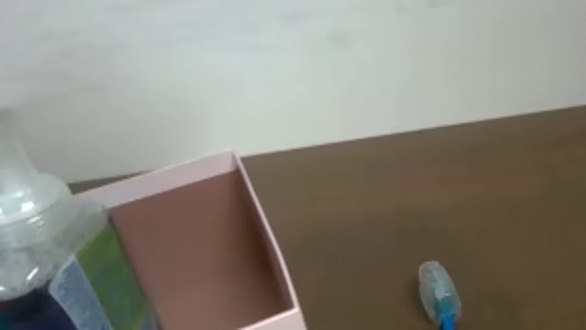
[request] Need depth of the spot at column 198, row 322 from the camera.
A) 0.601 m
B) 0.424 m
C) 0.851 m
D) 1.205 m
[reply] B) 0.424 m
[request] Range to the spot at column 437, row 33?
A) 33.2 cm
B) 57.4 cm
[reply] B) 57.4 cm
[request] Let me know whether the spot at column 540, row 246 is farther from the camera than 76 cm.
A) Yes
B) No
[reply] B) No
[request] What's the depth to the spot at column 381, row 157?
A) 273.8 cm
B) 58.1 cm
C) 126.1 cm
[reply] B) 58.1 cm
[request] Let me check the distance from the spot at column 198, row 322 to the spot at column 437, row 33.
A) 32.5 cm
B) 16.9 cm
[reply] A) 32.5 cm
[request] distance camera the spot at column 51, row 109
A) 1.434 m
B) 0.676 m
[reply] B) 0.676 m
